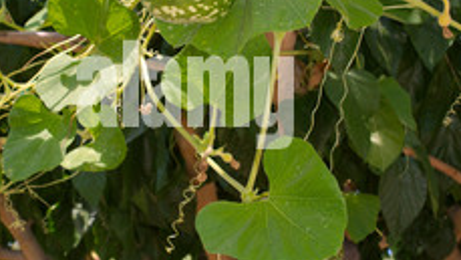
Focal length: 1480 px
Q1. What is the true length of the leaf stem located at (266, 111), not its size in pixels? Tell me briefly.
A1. Measured along its longest side, the leaf stem located at (266, 111) is about 20 centimeters.

